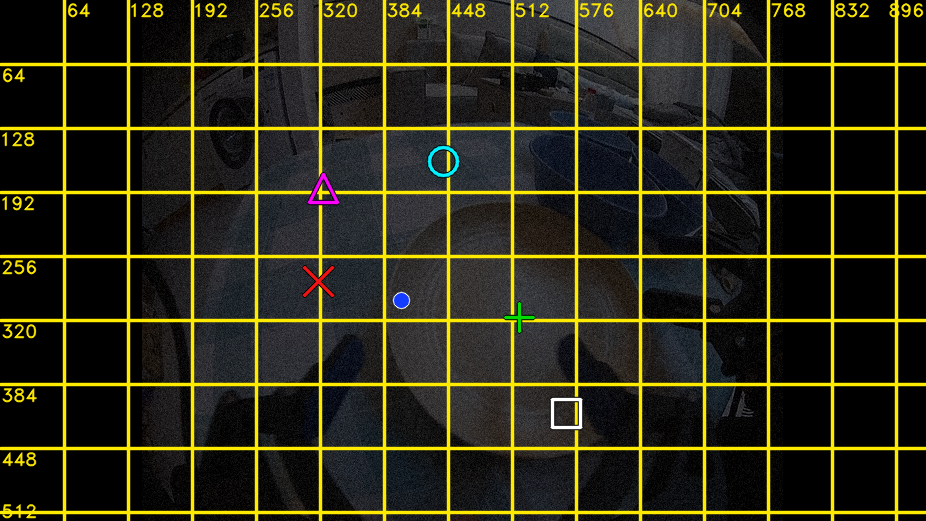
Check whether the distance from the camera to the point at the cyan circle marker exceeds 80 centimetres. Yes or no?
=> no
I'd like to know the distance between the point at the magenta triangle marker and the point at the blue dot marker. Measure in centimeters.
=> A string stretched from the point at the magenta triangle marker to the point at the blue dot marker would measure 26.0 centimetres.
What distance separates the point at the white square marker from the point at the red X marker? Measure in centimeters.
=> Straight-line distance, the point at the white square marker to the point at the red X marker: 23.2 centimetres.
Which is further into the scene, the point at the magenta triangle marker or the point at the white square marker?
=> Ranking the point at the magenta triangle marker and the point at the white square marker by depth, the farther comes out as the point at the magenta triangle marker.
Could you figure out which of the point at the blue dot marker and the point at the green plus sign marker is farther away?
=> Between the point at the blue dot marker and the point at the green plus sign marker, the greater distance from the camera belongs to the point at the green plus sign marker.
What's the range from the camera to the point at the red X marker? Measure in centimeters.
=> From where the picture was taken, the point at the red X marker is about 20.4 centimetres away.
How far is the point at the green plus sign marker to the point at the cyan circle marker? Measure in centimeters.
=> The straight-line distance between the point at the green plus sign marker and the point at the cyan circle marker is 28.4 centimetres.
